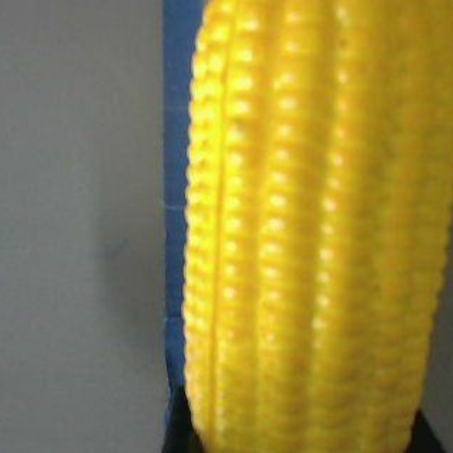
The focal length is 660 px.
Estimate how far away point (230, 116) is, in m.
0.109
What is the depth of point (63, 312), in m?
0.175
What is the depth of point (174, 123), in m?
0.168
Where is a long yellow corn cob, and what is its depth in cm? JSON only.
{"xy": [329, 63], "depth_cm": 10.2}
